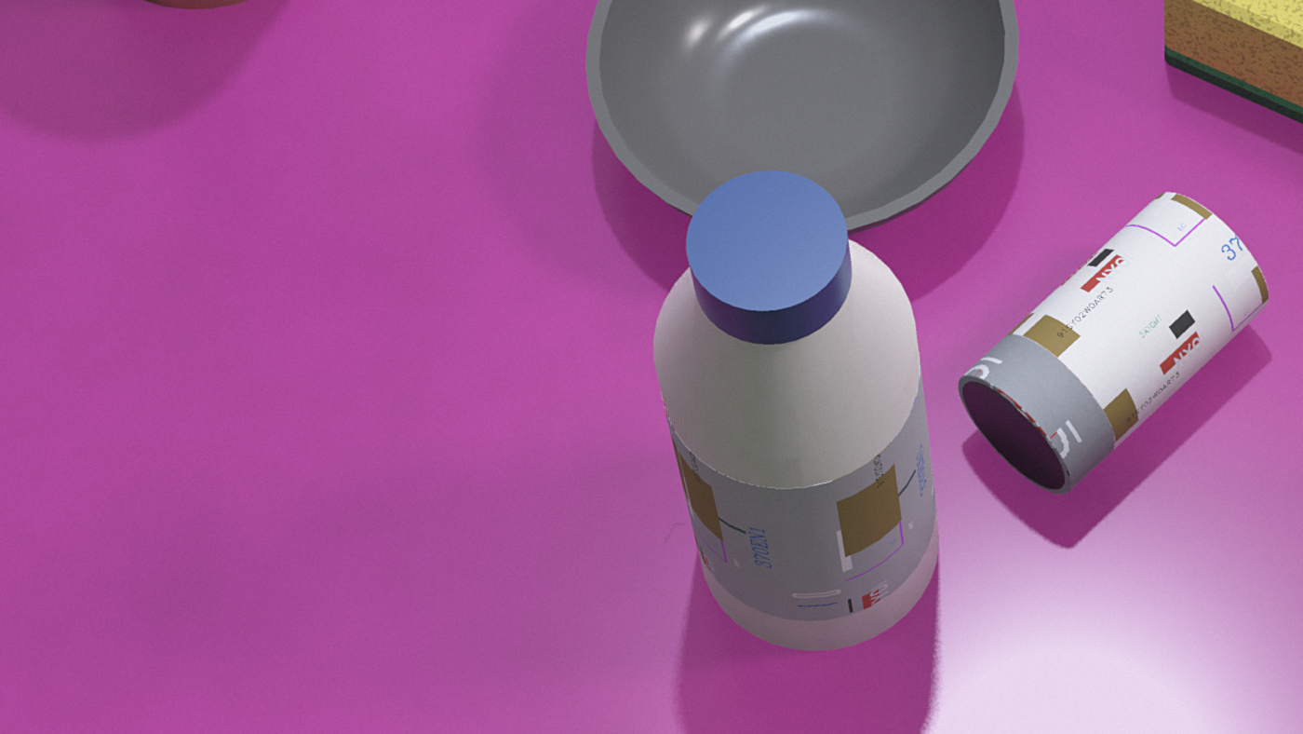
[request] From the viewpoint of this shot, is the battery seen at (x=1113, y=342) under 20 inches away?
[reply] no
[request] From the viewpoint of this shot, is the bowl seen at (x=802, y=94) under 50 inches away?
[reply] yes
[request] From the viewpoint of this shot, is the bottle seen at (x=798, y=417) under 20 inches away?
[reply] no
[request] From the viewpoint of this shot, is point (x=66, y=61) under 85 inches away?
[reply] yes
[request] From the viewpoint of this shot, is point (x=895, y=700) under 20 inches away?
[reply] no
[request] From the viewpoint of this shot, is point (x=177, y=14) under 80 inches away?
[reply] yes
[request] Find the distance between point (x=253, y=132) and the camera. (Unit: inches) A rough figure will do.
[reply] about 37 inches
